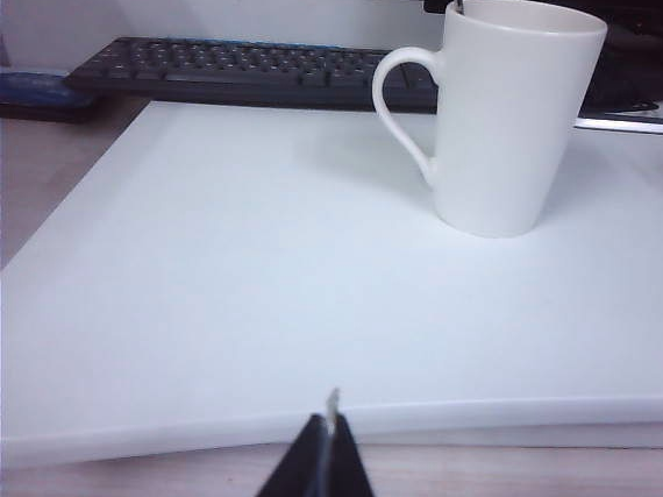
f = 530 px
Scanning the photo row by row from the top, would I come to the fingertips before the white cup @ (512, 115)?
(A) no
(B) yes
(A) no
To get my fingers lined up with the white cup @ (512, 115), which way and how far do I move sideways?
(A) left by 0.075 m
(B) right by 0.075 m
(B) right by 0.075 m
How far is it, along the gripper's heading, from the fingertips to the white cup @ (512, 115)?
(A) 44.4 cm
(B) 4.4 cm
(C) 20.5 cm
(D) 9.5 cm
(C) 20.5 cm
